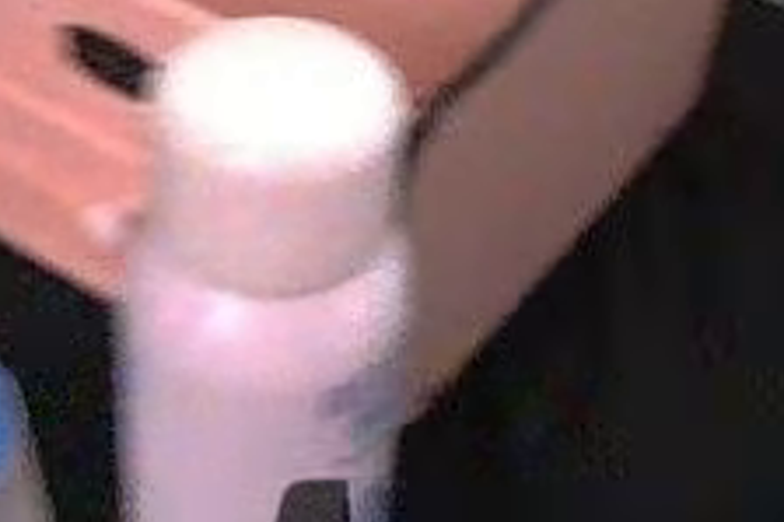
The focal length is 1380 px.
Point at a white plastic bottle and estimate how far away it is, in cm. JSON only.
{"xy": [267, 278], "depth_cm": 19.2}
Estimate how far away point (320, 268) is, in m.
0.19
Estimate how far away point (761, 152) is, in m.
0.45
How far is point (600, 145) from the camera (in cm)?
38.3
